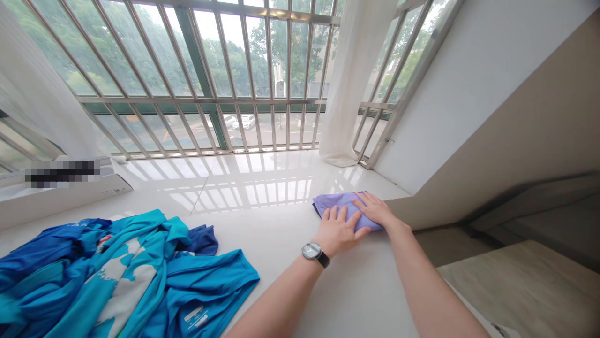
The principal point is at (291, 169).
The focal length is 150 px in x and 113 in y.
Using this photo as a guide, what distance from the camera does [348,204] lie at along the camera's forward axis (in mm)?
461

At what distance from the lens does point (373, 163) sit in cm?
83.2

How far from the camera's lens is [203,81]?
0.745m

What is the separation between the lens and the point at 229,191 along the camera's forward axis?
1.399 m

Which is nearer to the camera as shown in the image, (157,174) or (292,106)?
(292,106)

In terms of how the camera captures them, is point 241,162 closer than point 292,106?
No

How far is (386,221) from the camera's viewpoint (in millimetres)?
367

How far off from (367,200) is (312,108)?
857mm

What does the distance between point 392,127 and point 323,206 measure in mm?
598

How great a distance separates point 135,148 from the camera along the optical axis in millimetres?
901

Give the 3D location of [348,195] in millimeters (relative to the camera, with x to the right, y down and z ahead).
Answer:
(195, 121, 500)

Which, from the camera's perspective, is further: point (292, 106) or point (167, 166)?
point (167, 166)

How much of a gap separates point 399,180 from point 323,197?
503 mm

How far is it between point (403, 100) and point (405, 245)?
696 millimetres

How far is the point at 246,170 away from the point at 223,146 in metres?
0.299

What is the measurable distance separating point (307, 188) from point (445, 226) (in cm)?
109.9

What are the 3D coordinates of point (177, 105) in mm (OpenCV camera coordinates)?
(-607, -440, 765)

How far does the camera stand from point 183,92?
781 mm

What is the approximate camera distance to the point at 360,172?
0.920 meters

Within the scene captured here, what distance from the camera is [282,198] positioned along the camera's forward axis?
1.586 meters

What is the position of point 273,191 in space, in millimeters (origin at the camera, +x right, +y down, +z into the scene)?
(-191, 307, 1485)
